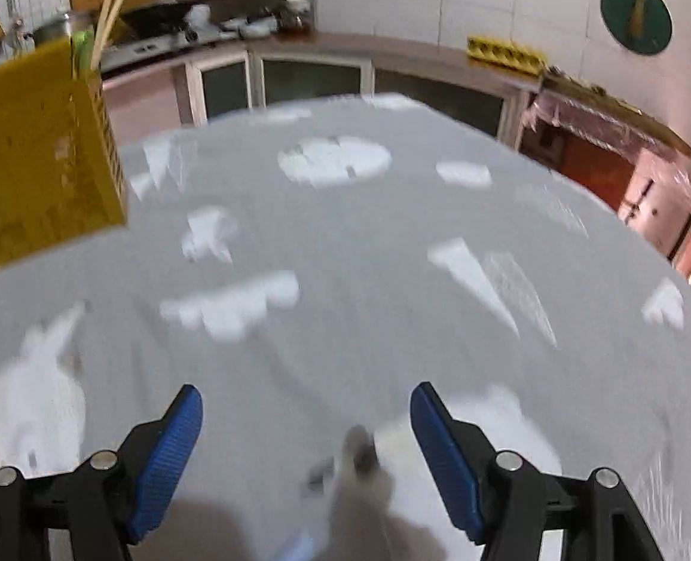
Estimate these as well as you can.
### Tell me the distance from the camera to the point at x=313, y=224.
That's 262 mm.

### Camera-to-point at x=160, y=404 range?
I'd say 151 mm.

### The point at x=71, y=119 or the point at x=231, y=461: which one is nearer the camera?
The point at x=231, y=461.

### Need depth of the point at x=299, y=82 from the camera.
It's about 1293 mm away.

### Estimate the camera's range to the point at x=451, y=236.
262 mm or so.

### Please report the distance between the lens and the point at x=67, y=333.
About 173 mm from the camera.

